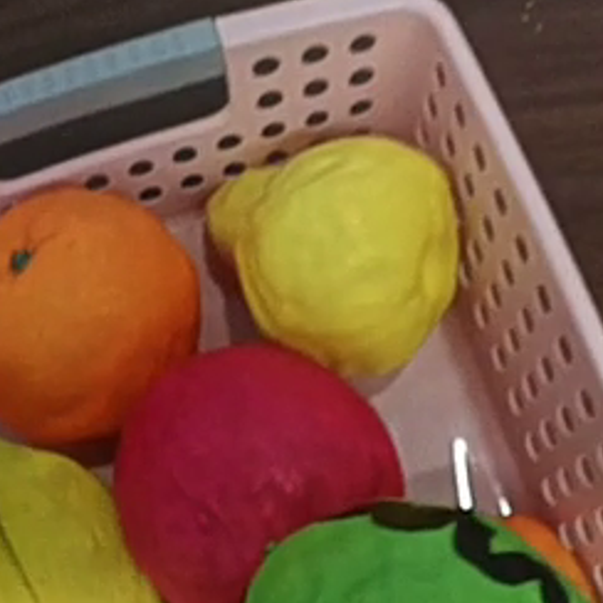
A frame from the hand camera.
Pushing the red ball near (238, 473) away from the yellow lemon near (342, 250): left or right, camera view? left
An arrow drawn on the photo from the red ball near (238, 473) to the yellow lemon near (342, 250) points which way horizontally, right or left? right
Turn the image upside down: which of the yellow lemon near (342, 250) or the red ball near (238, 473) would now appear lower? the yellow lemon
